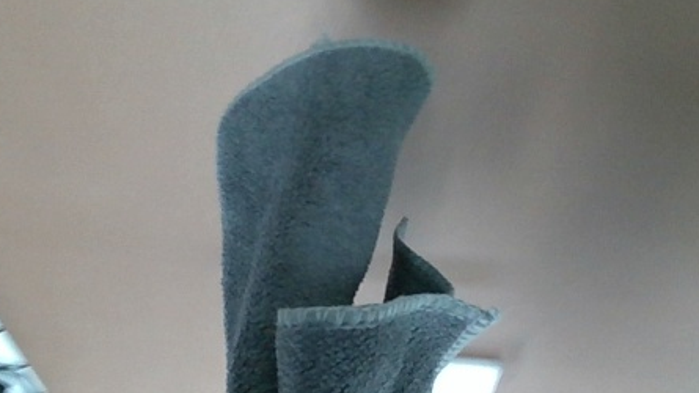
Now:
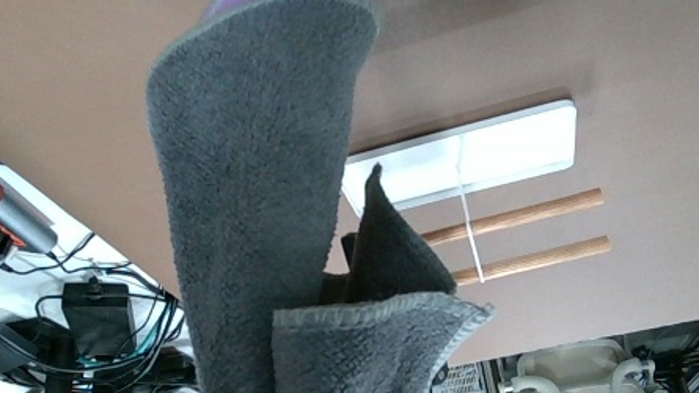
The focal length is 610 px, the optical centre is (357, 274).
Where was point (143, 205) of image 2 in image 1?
[68, 324]
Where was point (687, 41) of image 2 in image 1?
[604, 350]
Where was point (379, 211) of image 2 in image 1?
moved
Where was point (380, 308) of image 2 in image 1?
moved
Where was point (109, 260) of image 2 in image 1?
[4, 357]
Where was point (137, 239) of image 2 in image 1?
[47, 346]
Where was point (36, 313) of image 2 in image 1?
out of view
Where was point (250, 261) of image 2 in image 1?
moved
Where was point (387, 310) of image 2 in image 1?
moved
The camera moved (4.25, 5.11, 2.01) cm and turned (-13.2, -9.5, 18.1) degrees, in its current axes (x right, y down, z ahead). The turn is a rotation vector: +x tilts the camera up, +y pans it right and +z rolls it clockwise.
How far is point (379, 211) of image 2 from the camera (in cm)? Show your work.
Same point in image 1: it moved, so can't triangulate
Depth by eye: about 18.2 cm
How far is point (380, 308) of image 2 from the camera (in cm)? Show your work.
Same point in image 1: it moved, so can't triangulate
Depth by eye: about 14.7 cm
